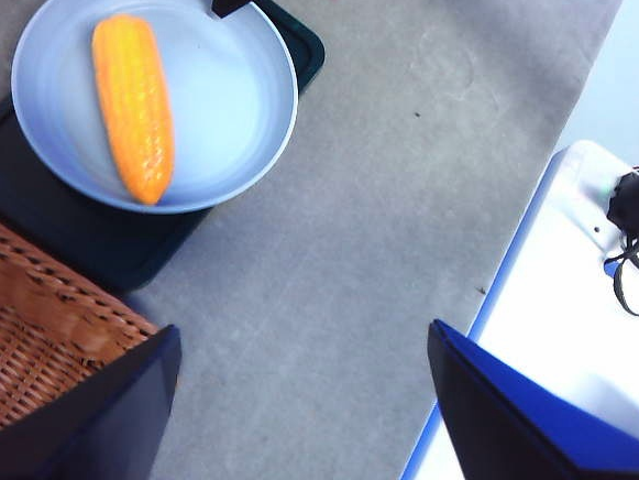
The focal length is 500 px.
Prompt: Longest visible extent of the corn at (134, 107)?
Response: Approximately 147 mm

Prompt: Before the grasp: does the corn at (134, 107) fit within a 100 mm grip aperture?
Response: Yes

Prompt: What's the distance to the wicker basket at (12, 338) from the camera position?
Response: Approximately 321 mm

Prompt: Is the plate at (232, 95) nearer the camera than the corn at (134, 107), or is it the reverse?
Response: The corn

